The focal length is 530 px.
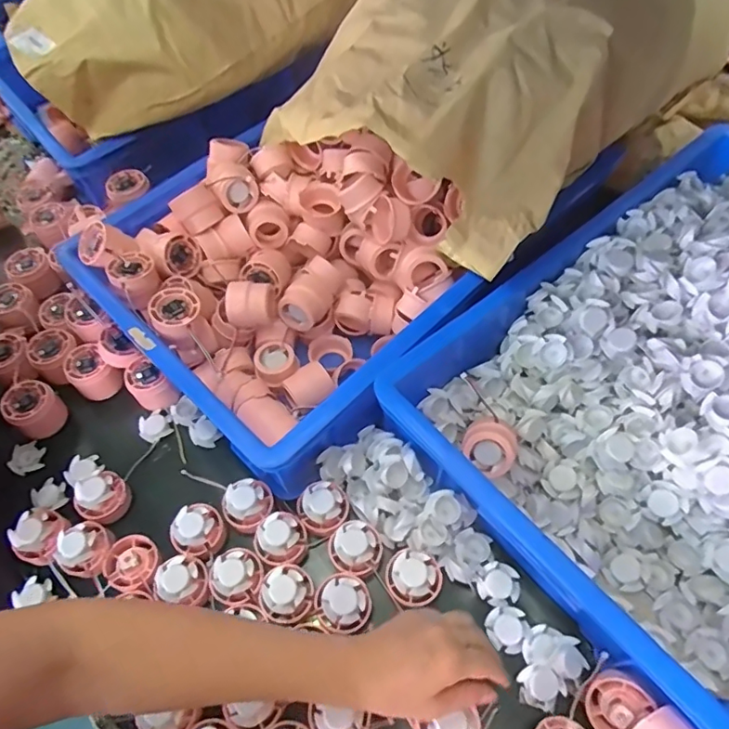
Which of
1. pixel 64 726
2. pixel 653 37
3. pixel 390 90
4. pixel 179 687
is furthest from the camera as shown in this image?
pixel 64 726

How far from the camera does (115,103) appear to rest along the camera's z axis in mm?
725

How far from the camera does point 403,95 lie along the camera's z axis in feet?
1.712

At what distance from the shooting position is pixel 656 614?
496mm

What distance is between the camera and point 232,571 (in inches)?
19.88

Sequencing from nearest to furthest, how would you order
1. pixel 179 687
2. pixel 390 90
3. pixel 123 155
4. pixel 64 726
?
pixel 179 687, pixel 390 90, pixel 123 155, pixel 64 726

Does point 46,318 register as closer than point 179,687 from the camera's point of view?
No

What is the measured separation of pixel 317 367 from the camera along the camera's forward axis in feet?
2.032

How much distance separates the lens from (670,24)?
0.613 metres

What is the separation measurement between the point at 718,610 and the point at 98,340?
702 millimetres

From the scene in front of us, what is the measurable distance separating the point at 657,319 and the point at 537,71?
27.0 cm

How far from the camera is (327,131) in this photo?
0.589 m

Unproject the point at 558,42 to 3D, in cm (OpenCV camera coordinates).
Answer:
(18.2, -30.4, 52.1)

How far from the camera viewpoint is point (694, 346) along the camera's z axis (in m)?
0.540

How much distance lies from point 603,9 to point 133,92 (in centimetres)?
57.7

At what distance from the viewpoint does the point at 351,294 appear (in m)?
0.642

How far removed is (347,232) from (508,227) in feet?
0.664

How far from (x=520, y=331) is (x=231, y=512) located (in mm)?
372

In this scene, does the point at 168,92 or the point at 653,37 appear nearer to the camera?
the point at 653,37

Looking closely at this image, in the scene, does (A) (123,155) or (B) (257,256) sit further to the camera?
(A) (123,155)

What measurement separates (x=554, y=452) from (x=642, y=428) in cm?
8.4

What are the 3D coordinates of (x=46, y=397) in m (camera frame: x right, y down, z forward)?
(-0.374, 0.039, 0.607)

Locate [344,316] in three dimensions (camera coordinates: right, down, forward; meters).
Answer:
(-0.026, -0.058, 0.647)
